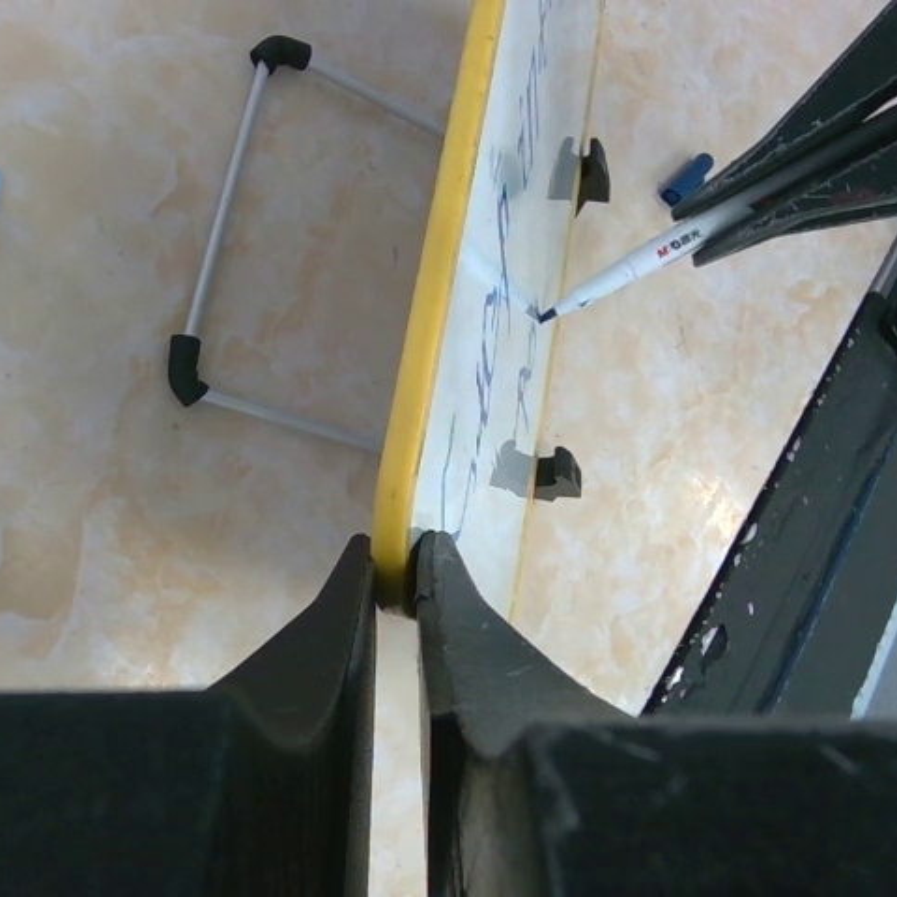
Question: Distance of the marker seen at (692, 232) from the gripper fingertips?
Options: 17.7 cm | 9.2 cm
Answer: 17.7 cm

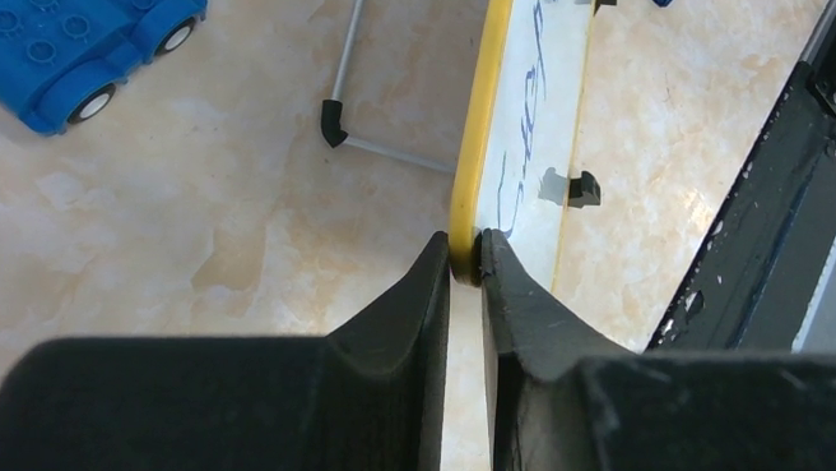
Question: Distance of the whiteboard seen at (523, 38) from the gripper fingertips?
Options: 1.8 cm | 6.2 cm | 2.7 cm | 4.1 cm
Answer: 6.2 cm

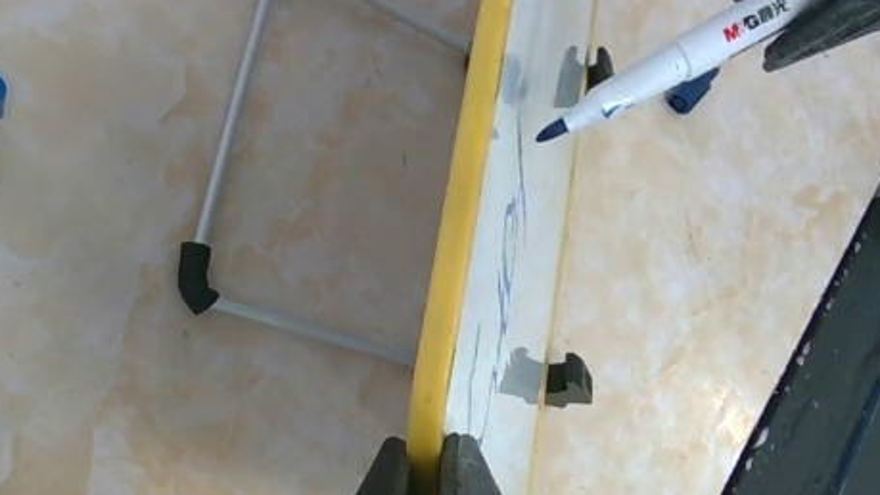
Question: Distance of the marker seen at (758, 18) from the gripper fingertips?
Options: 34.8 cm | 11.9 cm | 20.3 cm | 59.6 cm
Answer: 11.9 cm

